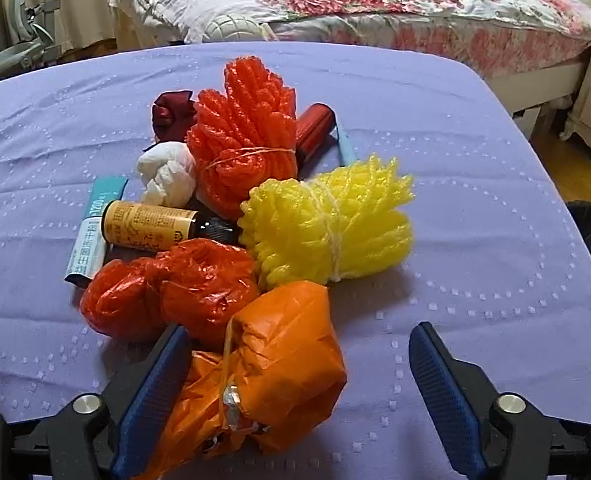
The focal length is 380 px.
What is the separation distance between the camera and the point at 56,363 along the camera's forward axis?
0.475ft

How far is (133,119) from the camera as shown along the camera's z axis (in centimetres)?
28.7

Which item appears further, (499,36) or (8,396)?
(499,36)

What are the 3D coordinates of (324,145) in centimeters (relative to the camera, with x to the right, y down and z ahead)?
(2.0, -6.5, 25.2)

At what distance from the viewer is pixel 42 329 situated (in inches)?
6.15

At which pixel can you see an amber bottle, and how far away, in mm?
(148,224), 175 mm

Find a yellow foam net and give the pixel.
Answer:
(331, 224)

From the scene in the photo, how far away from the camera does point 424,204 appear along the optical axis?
0.695 feet

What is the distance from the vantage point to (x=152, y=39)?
0.78 meters

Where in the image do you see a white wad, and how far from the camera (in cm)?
(169,172), 18.5 cm

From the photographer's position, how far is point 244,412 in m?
0.09

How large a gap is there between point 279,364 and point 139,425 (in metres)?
0.04

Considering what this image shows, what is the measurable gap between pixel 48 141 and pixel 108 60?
0.623ft

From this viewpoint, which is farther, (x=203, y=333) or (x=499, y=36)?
(x=499, y=36)

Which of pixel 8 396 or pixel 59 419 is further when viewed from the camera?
pixel 8 396

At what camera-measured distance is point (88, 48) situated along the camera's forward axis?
2.24m

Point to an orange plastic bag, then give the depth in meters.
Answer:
(294, 347), 0.097 meters

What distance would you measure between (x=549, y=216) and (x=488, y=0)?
0.92m

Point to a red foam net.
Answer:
(246, 138)

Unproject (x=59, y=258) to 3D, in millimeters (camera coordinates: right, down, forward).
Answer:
(-136, 11, 186)

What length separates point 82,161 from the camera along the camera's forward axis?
249mm

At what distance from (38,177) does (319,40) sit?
50.8cm

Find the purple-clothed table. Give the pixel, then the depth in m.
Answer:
(483, 236), 0.194 m
